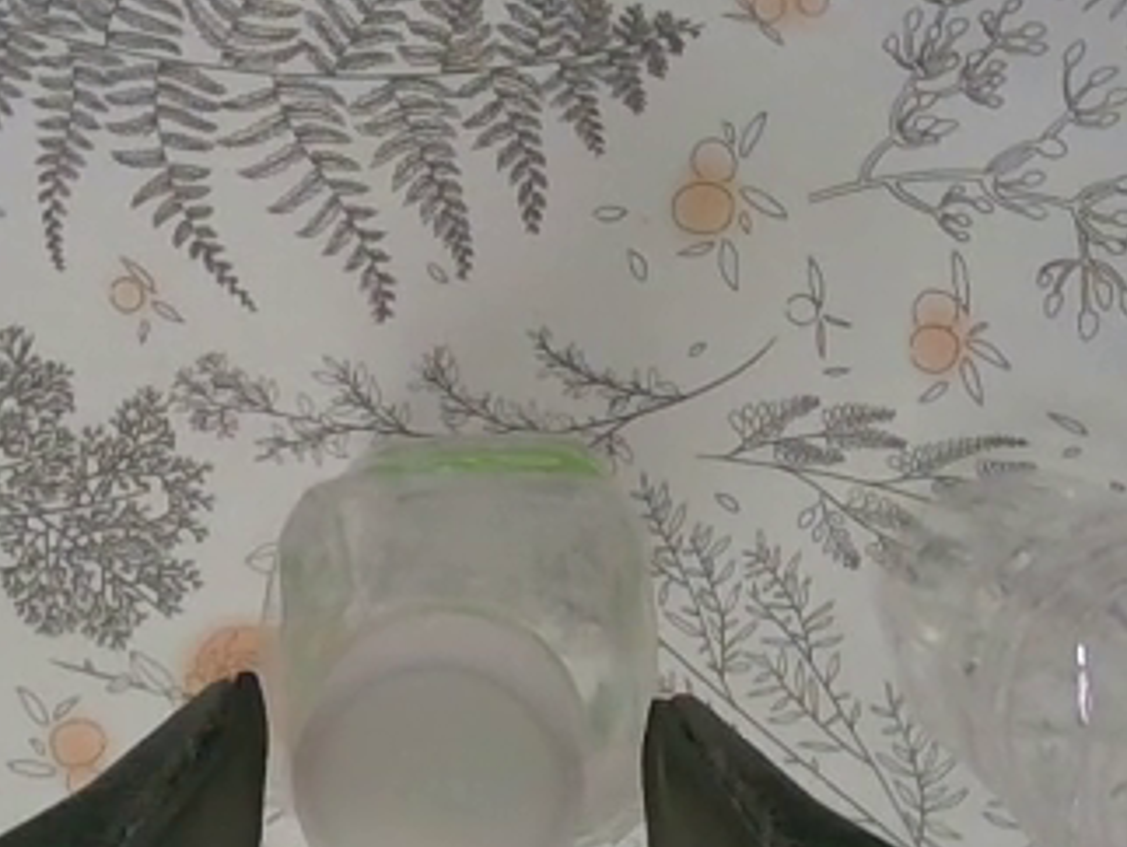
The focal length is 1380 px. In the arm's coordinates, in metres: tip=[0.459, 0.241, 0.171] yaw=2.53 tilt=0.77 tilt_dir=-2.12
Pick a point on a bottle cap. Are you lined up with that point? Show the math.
Bottle cap: pixel (442, 736)
Spot straight below the gripper: (452, 714)
Gap right in the image ≈ 0.000 m
Gap up in the image ≈ 0.000 m
Image right, in the arm's axes = (cos(yaw), sin(yaw)) = (cos(2.53), sin(2.53)) = (-0.819, 0.574)
Image up, in the arm's axes = (-sin(yaw), cos(yaw)) = (-0.574, -0.819)
Move = gap right · image right + gap up · image up = 0.000 · (-0.819, 0.574) + 0.000 · (-0.574, -0.819) = (0.000, 0.000) m
Goal = tip + move = (0.459, 0.241) + (0.000, 0.000) = (0.459, 0.241) m
Length of the move = √(0.000² + 0.000²) = 0.000 m
Lined up (within 0.02 m)? 0.000 < 0.02, so yes
